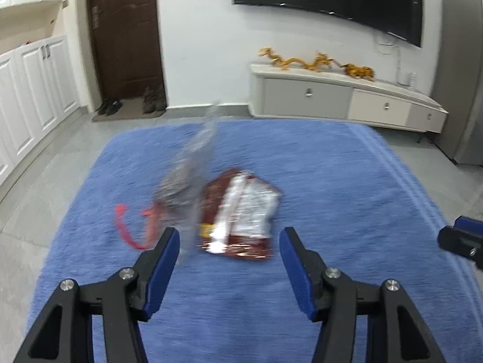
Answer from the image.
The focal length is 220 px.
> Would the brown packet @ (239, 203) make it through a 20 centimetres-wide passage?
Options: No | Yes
Yes
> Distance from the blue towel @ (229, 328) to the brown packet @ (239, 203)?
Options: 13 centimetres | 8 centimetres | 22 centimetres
13 centimetres
